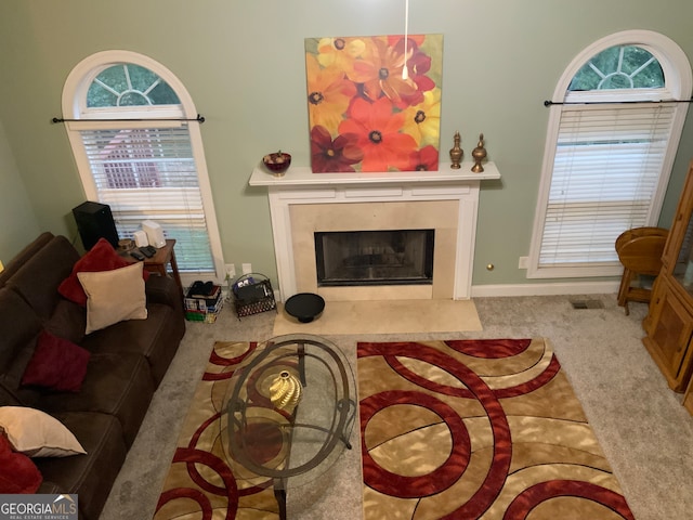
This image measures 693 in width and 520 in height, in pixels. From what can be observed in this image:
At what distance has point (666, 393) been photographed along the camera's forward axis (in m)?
3.38

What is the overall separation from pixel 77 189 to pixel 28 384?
1.76 metres

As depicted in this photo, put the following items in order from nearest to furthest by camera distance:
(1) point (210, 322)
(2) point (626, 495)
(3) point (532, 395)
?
(2) point (626, 495), (3) point (532, 395), (1) point (210, 322)

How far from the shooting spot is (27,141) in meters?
3.79

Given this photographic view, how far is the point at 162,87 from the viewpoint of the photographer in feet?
12.3

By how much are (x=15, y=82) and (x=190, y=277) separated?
1898mm

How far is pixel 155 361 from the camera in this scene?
3404mm

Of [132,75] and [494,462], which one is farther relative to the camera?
[132,75]

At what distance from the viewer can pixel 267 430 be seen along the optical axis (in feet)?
9.27

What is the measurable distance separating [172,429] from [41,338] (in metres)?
0.95

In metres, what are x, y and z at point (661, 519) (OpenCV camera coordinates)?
(1.63, 1.34, 2.63)

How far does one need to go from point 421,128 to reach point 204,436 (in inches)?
101

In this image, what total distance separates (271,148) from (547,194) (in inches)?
85.8

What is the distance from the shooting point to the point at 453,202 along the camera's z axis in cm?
402

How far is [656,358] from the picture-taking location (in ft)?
11.9

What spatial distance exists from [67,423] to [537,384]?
2914 mm

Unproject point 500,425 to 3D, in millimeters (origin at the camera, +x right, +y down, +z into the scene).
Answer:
(966, 1034, 3191)

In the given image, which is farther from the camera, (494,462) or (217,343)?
(217,343)

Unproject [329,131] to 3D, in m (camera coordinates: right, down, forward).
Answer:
(-0.12, -0.94, 3.74)

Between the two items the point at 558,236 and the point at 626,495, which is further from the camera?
the point at 558,236

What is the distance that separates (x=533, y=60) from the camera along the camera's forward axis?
11.6 ft

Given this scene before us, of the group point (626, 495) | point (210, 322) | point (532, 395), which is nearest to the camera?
point (626, 495)

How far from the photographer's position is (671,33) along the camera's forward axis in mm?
3416
